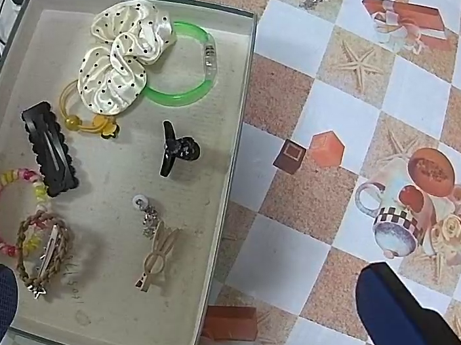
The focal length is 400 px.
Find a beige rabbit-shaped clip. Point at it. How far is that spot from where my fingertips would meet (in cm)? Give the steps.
Where the fingertips would meet: pixel (189, 264), depth ≈ 12.9 cm
Beige rabbit-shaped clip: pixel (164, 236), depth ≈ 31.1 cm
Ahead = object depth - fingertip depth = 31.1 - 12.9 = 18.2 cm
Right of the fingertips ≈ -1.7 cm
Down from the fingertips ≈ 2.9 cm
Distance = √(ahead² + right² + down²) = √(18.2² + (-1.7)² + 2.9²) = 18.5 cm
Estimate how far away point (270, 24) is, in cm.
35.5
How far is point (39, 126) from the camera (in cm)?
32.6
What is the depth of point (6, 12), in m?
1.03
